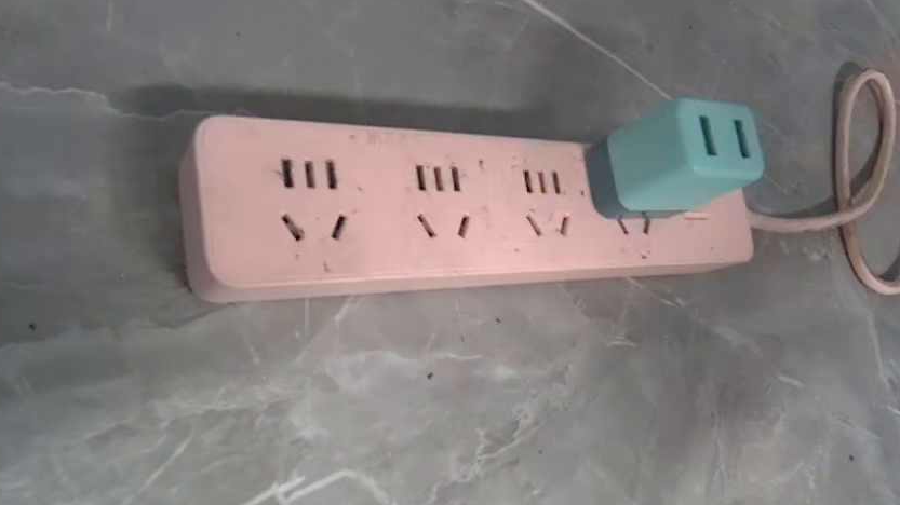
est. distance the teal charger block at x=683, y=153 to the pink power strip at x=316, y=207 (inches)	4
the pink power strip range from camera (inches)	8
the teal charger block camera depth (inches)	9
grip width for the teal charger block (inches)	2
